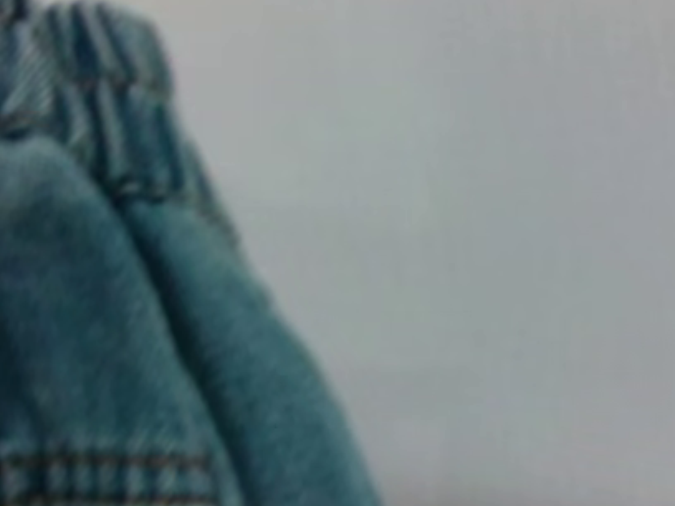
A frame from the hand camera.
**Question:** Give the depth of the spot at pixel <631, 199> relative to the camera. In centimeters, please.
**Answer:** 31.1

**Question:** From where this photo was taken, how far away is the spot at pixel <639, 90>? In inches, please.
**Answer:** 11.7

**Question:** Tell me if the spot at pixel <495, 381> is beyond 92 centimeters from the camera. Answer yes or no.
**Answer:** no

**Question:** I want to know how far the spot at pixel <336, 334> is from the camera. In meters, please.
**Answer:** 0.407

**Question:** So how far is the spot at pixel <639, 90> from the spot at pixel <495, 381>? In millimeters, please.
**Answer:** 126

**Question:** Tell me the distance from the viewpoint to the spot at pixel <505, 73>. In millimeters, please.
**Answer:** 318

